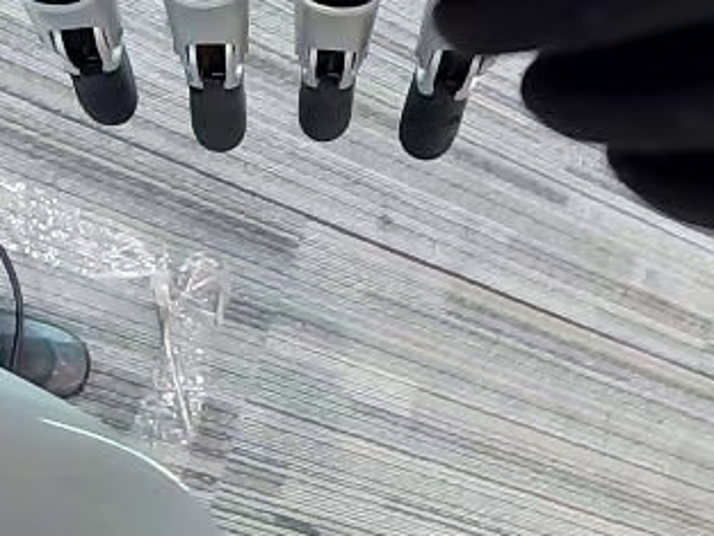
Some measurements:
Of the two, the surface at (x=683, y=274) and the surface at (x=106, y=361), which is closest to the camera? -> surface at (x=106, y=361)
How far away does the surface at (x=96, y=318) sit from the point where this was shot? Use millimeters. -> 580
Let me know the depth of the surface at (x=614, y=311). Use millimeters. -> 760
